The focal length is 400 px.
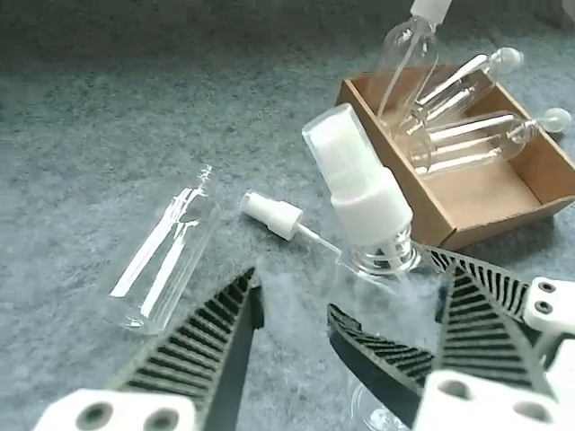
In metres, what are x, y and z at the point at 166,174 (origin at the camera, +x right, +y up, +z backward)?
(-0.088, 0.029, -0.293)

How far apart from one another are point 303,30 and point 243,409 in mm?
370

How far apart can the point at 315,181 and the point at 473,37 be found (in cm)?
33.4

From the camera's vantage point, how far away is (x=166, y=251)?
26.0 centimetres

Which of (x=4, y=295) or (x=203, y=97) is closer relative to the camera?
(x=4, y=295)

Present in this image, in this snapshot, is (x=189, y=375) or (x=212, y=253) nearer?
(x=189, y=375)

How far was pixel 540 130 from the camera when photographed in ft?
1.141

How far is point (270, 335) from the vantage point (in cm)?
24.4

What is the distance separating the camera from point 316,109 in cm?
36.6

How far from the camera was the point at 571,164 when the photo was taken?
1.085 feet

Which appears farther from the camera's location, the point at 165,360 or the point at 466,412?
the point at 165,360

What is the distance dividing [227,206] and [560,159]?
27.6cm

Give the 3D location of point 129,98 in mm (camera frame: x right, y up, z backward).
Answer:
(-127, 94, -328)

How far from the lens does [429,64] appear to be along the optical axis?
0.299m

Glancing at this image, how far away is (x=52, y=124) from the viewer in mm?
299

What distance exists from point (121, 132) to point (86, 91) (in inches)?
2.06

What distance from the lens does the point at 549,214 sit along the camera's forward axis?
340mm
